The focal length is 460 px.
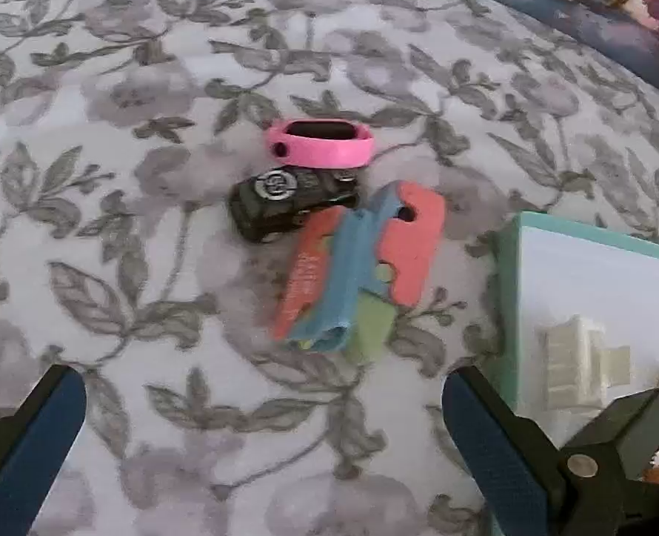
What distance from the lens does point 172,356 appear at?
0.21 meters

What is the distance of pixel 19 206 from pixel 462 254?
0.863ft

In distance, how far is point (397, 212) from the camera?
24.4 cm

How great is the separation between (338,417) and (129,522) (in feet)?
0.37

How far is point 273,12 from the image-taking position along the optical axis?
1.020 ft

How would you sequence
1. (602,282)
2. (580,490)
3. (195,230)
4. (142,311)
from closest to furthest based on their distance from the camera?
(580,490) → (142,311) → (195,230) → (602,282)

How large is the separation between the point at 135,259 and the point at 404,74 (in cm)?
22.4

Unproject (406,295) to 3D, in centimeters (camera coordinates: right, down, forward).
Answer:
(3.8, 1.4, 22.5)

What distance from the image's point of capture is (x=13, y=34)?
10.44 inches

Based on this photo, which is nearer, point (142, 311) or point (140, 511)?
point (140, 511)

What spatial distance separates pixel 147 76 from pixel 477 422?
0.28 meters

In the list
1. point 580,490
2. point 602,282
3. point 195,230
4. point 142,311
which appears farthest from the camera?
point 602,282

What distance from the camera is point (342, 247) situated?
0.21 metres

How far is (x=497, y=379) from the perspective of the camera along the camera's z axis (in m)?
0.24

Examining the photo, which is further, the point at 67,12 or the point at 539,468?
the point at 67,12

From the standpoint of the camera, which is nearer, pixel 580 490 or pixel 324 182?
pixel 580 490

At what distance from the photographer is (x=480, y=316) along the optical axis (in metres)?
0.25

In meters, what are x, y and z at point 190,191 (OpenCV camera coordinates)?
(-0.077, -0.043, 0.243)

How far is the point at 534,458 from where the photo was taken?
78 millimetres

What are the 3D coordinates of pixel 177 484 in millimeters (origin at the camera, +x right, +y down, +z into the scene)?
(-68, 103, 188)

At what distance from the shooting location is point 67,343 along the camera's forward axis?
199mm

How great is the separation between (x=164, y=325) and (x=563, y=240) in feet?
0.79
